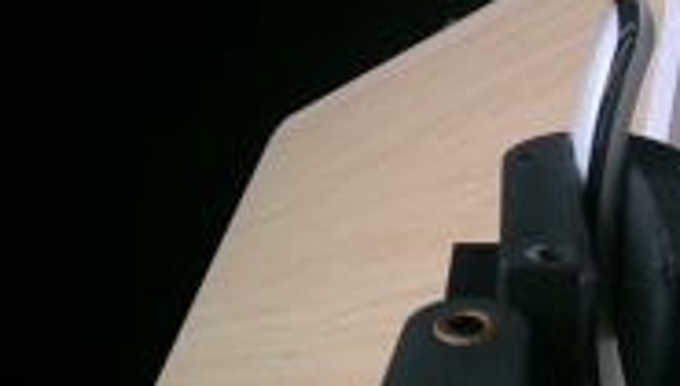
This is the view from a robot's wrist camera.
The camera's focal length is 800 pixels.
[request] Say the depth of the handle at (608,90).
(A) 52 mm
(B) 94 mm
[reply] (B) 94 mm
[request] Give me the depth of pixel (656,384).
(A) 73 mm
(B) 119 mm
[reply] (A) 73 mm
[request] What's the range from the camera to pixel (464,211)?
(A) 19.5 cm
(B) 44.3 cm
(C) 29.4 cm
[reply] (B) 44.3 cm
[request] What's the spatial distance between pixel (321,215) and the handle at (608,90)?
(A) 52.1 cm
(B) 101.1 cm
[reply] (A) 52.1 cm
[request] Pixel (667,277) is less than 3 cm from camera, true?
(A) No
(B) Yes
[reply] (A) No
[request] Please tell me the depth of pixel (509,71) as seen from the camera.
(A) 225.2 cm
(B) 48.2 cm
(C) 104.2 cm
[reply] (B) 48.2 cm
